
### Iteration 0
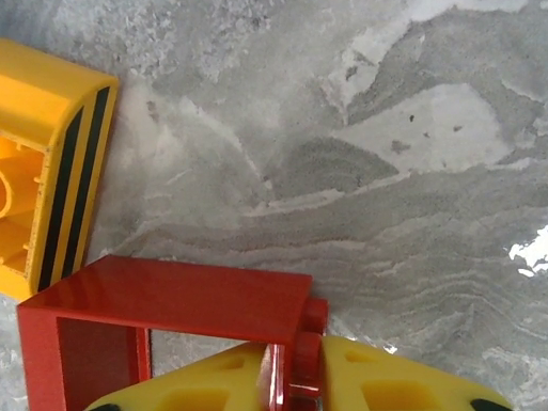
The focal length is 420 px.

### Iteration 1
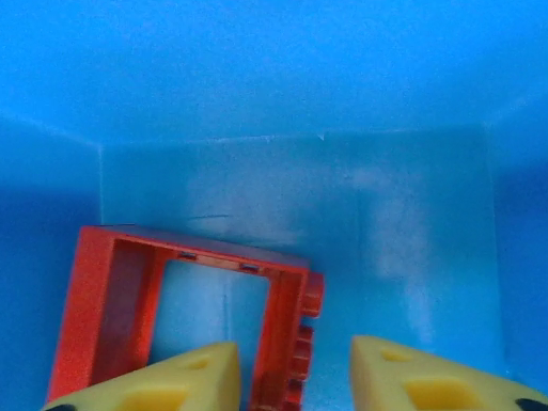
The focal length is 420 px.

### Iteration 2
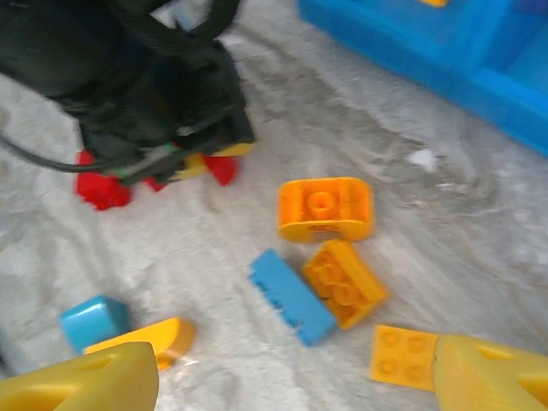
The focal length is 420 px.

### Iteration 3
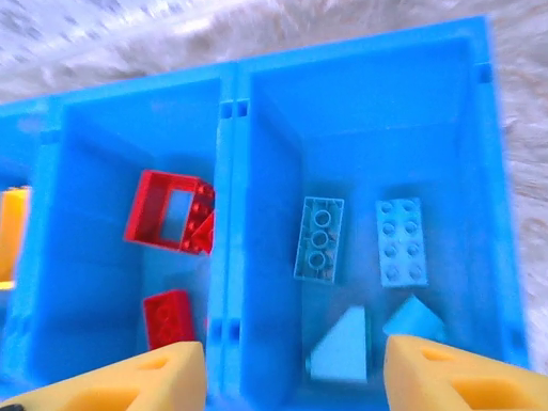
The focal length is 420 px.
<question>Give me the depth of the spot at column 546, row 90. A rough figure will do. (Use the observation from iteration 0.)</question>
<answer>9 centimetres</answer>
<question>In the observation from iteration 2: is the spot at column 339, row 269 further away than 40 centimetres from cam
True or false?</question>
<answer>false</answer>
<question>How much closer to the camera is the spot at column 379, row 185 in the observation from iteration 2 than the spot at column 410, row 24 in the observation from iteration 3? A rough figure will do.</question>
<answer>5 centimetres</answer>
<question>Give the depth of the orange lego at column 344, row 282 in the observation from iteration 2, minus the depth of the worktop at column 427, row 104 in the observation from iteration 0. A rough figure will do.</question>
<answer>17 centimetres</answer>
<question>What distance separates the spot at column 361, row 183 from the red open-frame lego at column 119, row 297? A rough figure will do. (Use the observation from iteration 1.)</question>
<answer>8 centimetres</answer>
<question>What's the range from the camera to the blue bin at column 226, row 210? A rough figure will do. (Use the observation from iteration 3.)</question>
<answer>25 centimetres</answer>
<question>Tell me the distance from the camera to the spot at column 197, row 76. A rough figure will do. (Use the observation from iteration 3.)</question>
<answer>28 centimetres</answer>
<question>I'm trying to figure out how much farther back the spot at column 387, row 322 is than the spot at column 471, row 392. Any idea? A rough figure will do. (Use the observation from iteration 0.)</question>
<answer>4 centimetres</answer>
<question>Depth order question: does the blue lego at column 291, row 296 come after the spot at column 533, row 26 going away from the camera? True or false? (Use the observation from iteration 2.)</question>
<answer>false</answer>
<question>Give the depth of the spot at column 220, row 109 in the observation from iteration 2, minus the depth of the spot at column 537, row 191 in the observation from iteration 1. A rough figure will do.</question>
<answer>12 centimetres</answer>
